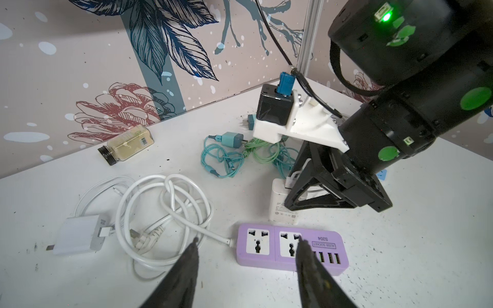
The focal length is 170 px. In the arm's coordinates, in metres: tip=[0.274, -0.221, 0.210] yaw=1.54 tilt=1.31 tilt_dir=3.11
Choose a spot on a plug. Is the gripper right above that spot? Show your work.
Plug: at (283, 205)
Spot straight below the gripper: below the image
Gap right in the image ≈ 0.055 m
Gap up in the image ≈ 0.096 m
Image right, in the arm's axes = (cos(yaw), sin(yaw)) = (cos(1.54), sin(1.54)) = (0.031, 1.000)
Image up, in the arm's axes = (-sin(yaw), cos(yaw)) = (-1.000, 0.031)
Move = gap right × image right + gap up × image up = 0.055 × (0.031, 1.000) + 0.096 × (-1.000, 0.031) = (-0.094, 0.058) m
Target = tip + move = (0.274, -0.221) + (-0.094, 0.058) = (0.180, -0.163) m
Distance to move = √((-0.094)² + 0.058²) = 0.110 m
Lined up (within 0.02 m)? 0.110 ≥ 0.02, so no
